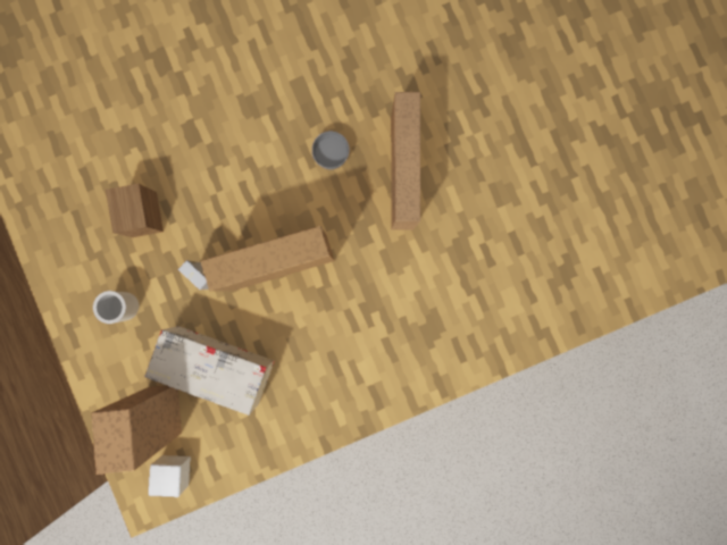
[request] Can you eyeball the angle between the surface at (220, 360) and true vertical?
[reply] around 90°
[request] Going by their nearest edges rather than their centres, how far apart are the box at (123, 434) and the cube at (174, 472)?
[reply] around 22 millimetres
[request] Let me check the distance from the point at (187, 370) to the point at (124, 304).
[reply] around 101 millimetres
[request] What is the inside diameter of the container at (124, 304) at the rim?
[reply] around 28 millimetres
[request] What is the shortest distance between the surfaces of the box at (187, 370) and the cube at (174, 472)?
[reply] around 80 millimetres
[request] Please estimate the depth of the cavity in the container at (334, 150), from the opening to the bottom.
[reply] around 13 millimetres
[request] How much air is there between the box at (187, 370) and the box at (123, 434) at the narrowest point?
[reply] around 10 millimetres
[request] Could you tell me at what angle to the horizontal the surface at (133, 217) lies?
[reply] around 0°
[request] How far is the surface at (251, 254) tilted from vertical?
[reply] around 90°
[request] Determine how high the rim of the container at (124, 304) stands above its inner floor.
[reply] around 31 millimetres
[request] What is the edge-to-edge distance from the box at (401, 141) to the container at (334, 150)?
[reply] around 47 millimetres
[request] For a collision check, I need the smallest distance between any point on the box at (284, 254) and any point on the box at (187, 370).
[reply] around 58 millimetres
